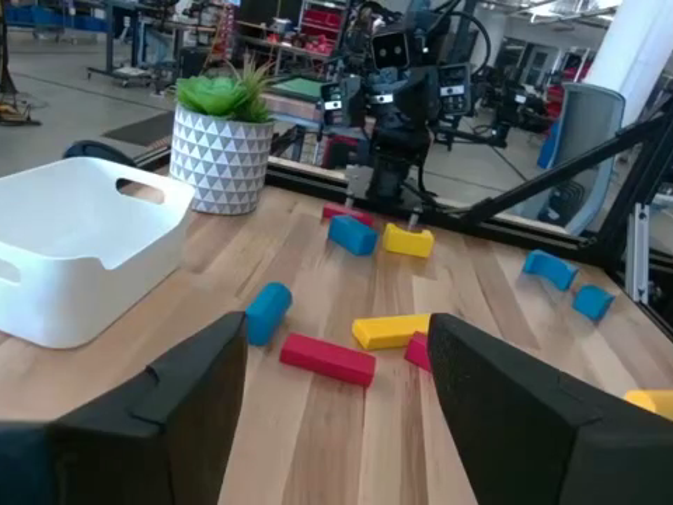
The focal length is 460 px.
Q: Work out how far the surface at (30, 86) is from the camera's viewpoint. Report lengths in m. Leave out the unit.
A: 4.349
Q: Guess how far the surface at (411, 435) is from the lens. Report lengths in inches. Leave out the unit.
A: 13.0
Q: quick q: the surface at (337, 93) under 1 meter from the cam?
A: Yep
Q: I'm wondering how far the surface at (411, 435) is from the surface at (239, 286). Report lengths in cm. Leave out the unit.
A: 22.0
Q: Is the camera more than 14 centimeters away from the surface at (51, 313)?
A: Yep
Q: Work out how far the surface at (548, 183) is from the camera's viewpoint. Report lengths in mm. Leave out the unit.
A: 700
